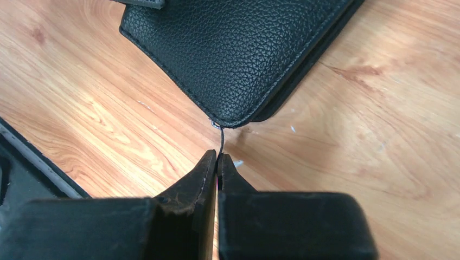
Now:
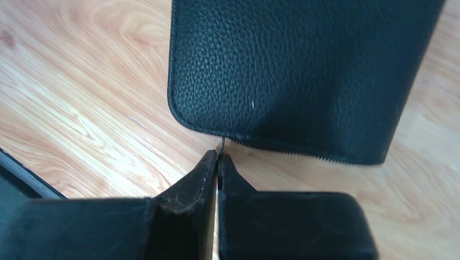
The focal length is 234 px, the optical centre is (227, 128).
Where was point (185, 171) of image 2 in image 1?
[187, 153]
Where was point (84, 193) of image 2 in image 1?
[95, 180]
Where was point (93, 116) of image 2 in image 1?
[105, 103]
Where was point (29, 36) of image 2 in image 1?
[56, 31]
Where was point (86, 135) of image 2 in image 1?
[99, 121]
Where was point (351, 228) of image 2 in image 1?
on the gripper
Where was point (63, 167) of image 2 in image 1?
[77, 154]
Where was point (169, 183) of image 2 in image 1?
[172, 167]
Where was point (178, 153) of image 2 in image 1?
[181, 135]
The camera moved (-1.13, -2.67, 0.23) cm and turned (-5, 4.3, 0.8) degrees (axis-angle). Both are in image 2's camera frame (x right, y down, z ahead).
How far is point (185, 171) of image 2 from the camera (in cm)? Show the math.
Same point in image 1: (187, 153)
Lens distortion: small
Corrected for the turn = (187, 153) rotated by (5, -4.3, -0.8) degrees = (169, 133)
Shift in y = 133 - 171 = -38 px
Pixels from centre = 133 - 128 = 5 px
Depth = (focal length × move down - pixels from centre × move ahead) / shift = (234 × (-2.67) - 5 × 0.23) / (-38) = (-624.78 - 1.15) / (-38) = -625.93 / (-38) = 16.5 cm
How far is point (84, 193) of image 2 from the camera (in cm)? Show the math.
Same point in image 1: (95, 180)
Lens distortion: small
Corrected for the turn = (95, 180) rotated by (5, -4.3, -0.8) degrees = (74, 163)
Shift in y = 163 - 193 = -30 px
Pixels from centre = 163 - 128 = 35 px
Depth = (focal length × move down - pixels from centre × move ahead) / shift = (234 × (-2.67) - 35 × 0.23) / (-30) = (-624.78 - 8.05) / (-30) = -632.83 / (-30) = 21.1 cm
